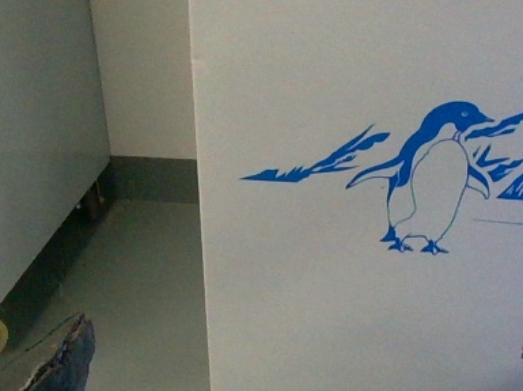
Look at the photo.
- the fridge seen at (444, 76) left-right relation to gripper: Right.
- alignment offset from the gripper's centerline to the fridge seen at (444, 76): 113 millimeters to the right, 24 millimeters down.
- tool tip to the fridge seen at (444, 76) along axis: 277 millimeters.
